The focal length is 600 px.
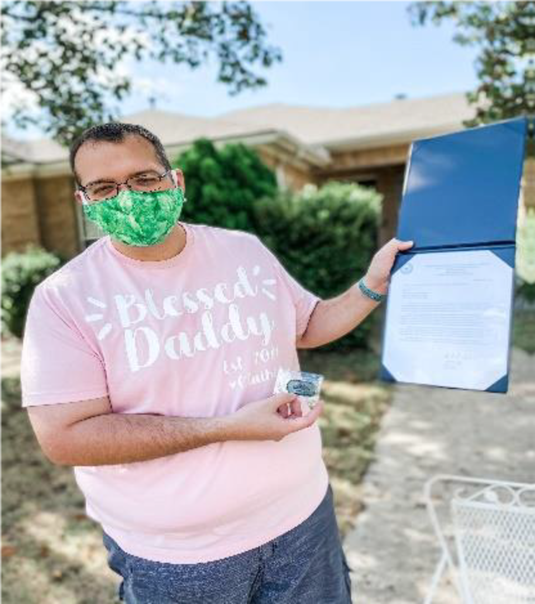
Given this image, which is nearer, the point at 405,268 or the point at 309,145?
the point at 405,268

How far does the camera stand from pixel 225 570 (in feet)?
5.02

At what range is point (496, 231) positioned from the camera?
165 cm

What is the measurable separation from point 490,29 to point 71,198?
30.9ft

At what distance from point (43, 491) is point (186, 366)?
332 cm

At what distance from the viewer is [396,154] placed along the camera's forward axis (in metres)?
12.7

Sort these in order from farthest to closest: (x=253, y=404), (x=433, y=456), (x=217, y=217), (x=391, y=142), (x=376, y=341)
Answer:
(x=391, y=142), (x=376, y=341), (x=217, y=217), (x=433, y=456), (x=253, y=404)

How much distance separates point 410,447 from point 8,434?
357 cm

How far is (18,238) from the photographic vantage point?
1234 cm

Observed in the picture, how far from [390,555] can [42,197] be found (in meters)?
11.2

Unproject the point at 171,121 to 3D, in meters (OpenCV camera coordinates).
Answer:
(-2.12, -4.00, 13.20)

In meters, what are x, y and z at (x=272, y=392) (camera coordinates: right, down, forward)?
(0.01, 0.25, 1.64)

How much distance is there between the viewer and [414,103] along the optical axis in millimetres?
14609

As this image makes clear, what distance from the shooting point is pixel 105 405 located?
1.45m

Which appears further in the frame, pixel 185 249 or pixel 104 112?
pixel 104 112

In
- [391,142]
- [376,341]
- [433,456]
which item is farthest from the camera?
[391,142]

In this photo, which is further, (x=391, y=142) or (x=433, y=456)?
(x=391, y=142)

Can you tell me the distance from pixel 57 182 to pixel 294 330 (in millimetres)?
11717

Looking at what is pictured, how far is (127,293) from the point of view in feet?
4.97

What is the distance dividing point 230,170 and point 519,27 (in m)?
3.91

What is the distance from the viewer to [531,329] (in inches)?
373

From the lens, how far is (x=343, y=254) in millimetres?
7750

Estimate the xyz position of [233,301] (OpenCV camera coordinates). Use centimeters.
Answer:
(-9, 0, 162)
